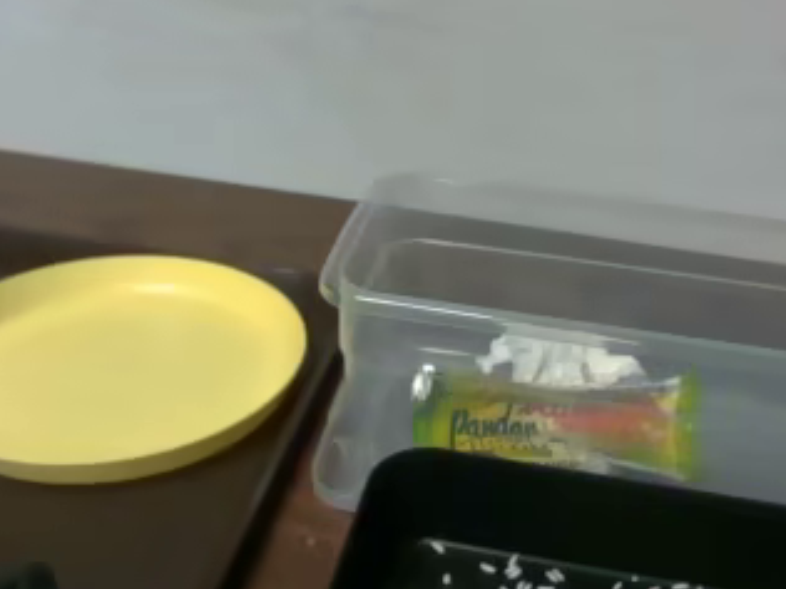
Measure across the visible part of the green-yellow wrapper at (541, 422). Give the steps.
Real size ≈ 12.7 cm
Edges: (415, 418), (693, 429)
Size in the image = √((693 - 415)² + (429 - 418)²) = 278 px
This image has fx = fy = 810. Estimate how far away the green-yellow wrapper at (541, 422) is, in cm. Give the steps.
Distance from the camera = focal length × real size / size in the image = 810 × 12.7 / 278 = 37.0 cm
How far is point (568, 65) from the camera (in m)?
0.546
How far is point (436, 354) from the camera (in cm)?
31.4
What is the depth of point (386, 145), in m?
0.599
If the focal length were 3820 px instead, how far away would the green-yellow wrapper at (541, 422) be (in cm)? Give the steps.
Distance from the camera = focal length × real size / size in the image = 3820 × 12.7 / 278 = 174.5 cm
